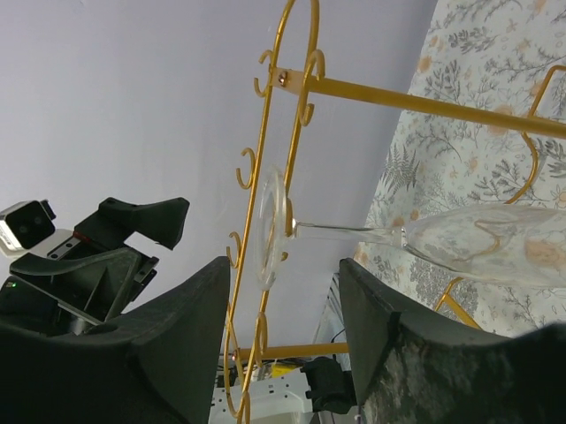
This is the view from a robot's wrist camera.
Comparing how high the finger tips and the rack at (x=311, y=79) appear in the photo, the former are lower.
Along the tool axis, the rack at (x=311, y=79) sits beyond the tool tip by 3.5in.
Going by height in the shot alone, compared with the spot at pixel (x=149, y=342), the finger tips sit higher.
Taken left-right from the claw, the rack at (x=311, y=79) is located 0.5in right.
